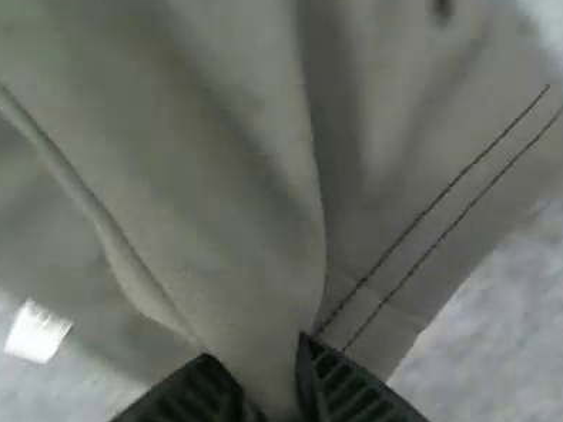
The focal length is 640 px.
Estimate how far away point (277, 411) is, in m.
0.126
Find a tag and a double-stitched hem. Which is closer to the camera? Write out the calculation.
Tag: pixel (36, 331), depth ≈ 21.5 cm
Double-stitched hem: pixel (462, 208), depth ≈ 18.8 cm
Comparison: 18.8 < 21.5
Closer: double-stitched hem
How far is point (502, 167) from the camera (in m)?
0.186
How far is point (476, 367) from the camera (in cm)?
22.6
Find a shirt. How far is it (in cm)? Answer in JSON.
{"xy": [211, 116], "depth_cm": 15.2}
